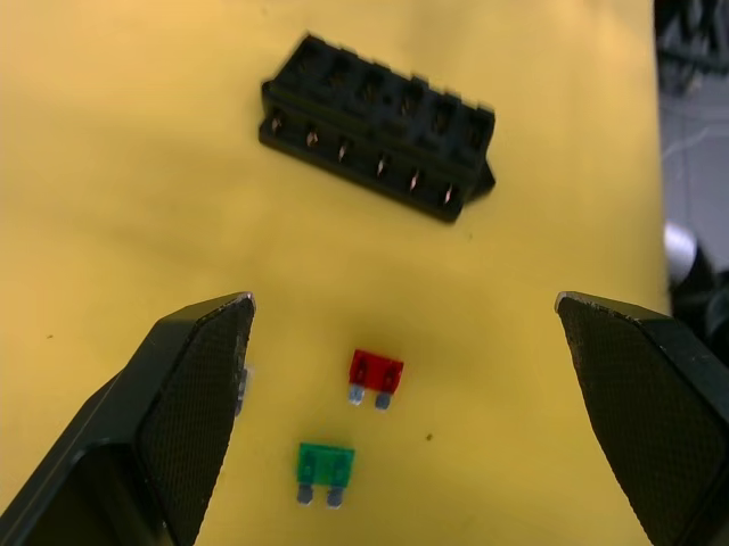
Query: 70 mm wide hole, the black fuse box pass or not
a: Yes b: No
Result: a
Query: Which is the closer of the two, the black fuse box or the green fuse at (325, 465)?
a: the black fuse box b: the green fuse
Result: b
